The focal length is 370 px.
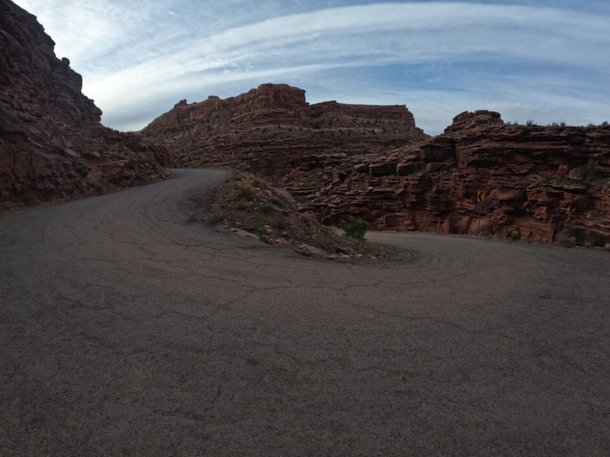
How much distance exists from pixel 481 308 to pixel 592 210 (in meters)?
19.3

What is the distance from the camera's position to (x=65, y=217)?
11.6 meters

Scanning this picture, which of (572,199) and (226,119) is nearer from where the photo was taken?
(572,199)

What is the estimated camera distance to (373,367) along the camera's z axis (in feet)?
11.4

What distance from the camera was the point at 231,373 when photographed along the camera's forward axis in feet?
10.6

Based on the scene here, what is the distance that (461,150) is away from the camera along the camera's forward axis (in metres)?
28.1

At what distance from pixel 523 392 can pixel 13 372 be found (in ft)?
14.4

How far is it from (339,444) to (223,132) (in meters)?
64.4

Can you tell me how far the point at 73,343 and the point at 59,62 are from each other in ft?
133

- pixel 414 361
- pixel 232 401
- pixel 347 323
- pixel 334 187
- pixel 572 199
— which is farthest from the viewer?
pixel 334 187

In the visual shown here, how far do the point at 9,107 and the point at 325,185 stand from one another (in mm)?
23777

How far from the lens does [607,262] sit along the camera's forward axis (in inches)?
424

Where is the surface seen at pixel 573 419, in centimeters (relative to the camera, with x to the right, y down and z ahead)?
(206, 147, 287)

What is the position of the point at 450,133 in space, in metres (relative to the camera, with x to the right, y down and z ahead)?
(12.21, -7.99, 31.83)

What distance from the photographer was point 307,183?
37370 mm

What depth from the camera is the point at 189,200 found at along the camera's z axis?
14700 mm

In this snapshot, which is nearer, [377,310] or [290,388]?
[290,388]

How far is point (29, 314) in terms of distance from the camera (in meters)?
4.36

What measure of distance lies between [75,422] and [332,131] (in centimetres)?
5902

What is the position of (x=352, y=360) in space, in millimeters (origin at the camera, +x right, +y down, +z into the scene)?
(454, 1270, 3584)

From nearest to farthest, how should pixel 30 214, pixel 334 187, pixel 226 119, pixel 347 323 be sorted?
pixel 347 323, pixel 30 214, pixel 334 187, pixel 226 119

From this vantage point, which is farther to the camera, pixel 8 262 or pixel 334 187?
pixel 334 187

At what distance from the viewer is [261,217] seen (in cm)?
1178
